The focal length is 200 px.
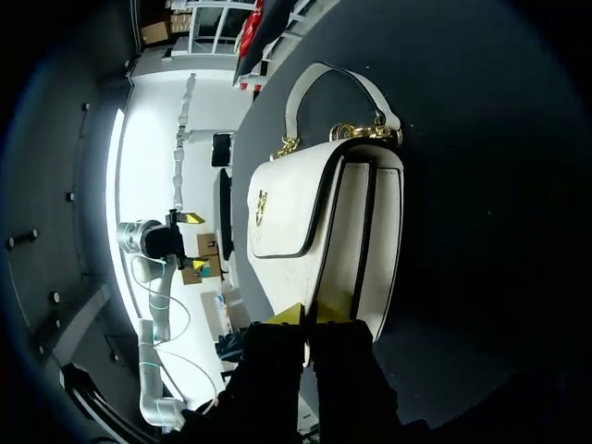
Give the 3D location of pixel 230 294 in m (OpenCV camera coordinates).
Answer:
(-1.194, 1.030, 2.801)

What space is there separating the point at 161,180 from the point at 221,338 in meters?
2.503

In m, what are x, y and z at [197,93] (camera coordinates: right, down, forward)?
(-1.796, -2.229, 2.268)

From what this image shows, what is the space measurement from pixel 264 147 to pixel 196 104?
3.168 m

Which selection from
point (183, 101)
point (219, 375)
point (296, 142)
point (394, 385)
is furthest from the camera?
point (219, 375)

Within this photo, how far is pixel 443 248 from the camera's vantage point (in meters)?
0.093

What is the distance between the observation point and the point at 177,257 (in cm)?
39.6

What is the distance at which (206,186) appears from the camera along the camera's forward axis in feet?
8.486

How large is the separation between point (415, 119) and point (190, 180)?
9.854 feet

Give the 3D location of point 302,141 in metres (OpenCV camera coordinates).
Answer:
(-0.005, -0.109, 0.227)

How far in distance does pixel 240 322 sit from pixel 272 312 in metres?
2.993

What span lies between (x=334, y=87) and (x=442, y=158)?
0.140 metres

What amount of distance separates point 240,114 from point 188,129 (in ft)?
3.045

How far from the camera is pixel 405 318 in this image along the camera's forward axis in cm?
11.6

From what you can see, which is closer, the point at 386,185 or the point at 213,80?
the point at 386,185

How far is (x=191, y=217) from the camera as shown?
1.195ft

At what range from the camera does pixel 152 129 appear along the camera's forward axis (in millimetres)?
1928

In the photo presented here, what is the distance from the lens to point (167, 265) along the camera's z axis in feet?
1.745

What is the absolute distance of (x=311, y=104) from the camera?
203mm

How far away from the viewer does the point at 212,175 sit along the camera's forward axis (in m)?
2.617

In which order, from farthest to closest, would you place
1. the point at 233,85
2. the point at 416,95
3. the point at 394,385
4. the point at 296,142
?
the point at 233,85, the point at 296,142, the point at 394,385, the point at 416,95

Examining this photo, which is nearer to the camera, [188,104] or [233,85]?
[233,85]

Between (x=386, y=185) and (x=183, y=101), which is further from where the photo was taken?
(x=183, y=101)
